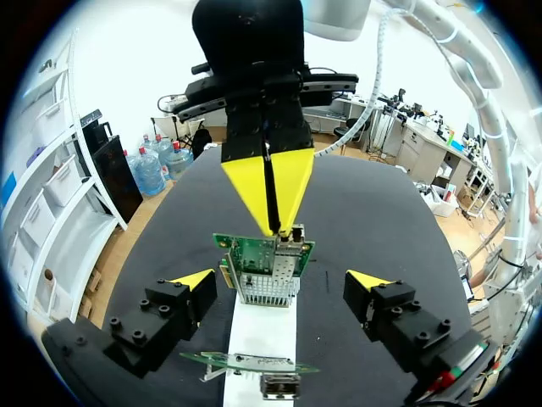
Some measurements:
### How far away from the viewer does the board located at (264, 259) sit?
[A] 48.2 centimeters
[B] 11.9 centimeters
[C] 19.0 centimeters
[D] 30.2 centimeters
B

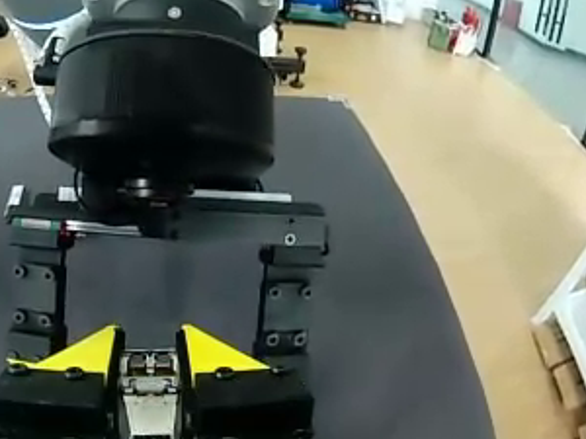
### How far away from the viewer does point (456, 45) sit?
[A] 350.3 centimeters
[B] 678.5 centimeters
A

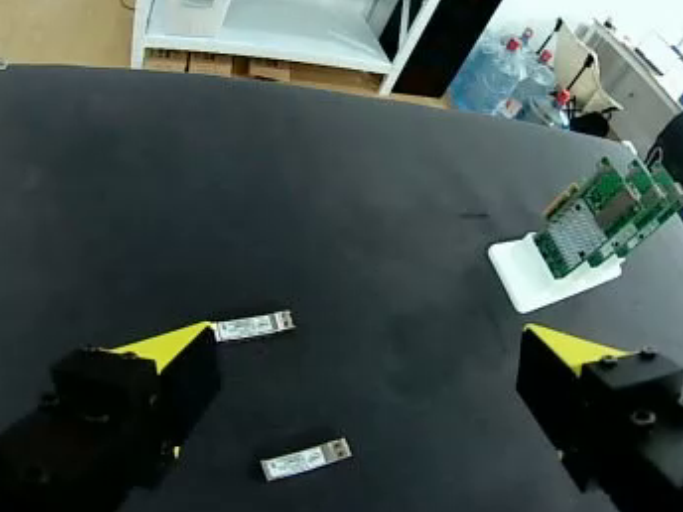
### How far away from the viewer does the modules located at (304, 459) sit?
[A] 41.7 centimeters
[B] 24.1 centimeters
B

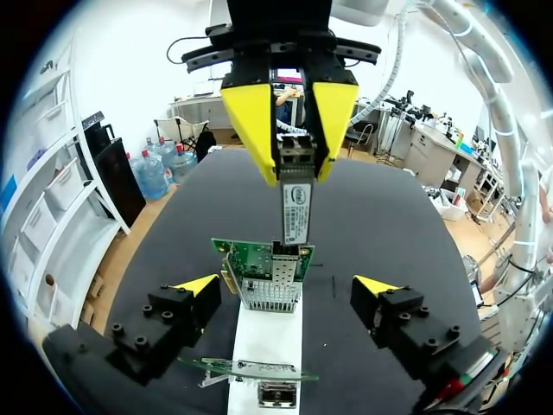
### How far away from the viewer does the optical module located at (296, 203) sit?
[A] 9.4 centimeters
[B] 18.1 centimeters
A

